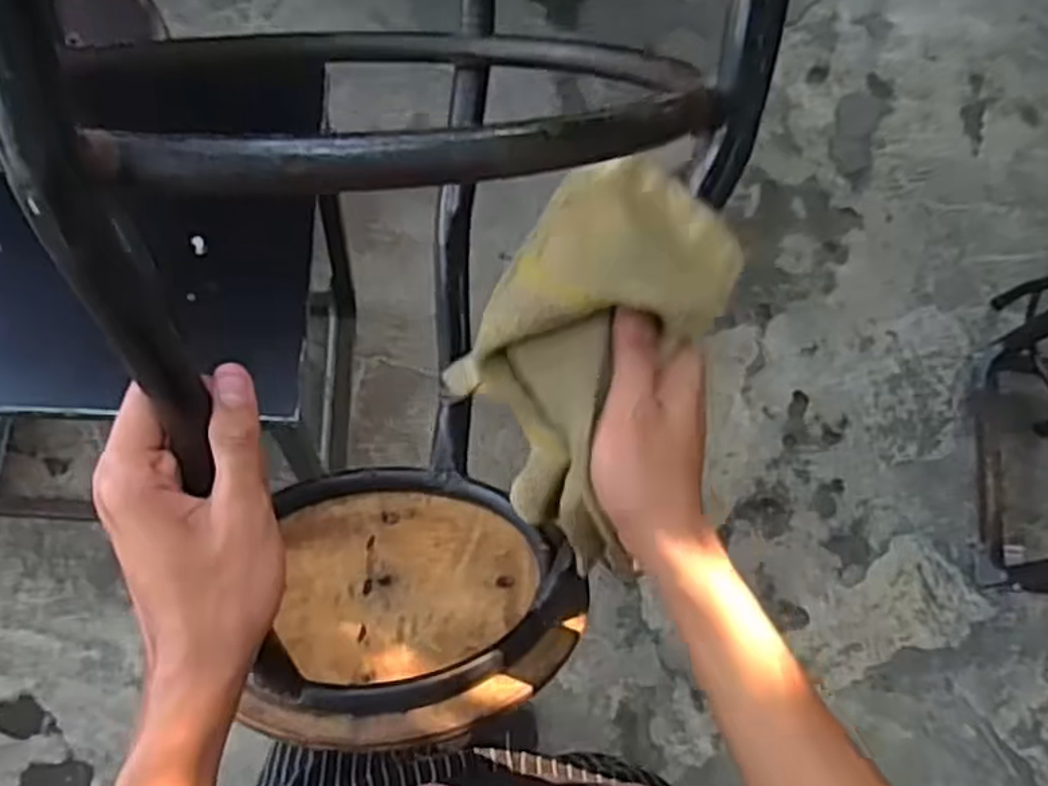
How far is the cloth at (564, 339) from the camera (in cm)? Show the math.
Opposite edges: (660, 164), (514, 509)
Actual size ~ 18.0 cm
Size in pixels = sqrt((660 - 514)**2 + (509 - 164)**2) = 375 px
Focal length ~ 870 px
Distance = focal length * actual size / size in pixels = 870 * 18.0 / 375 = 41.8 cm
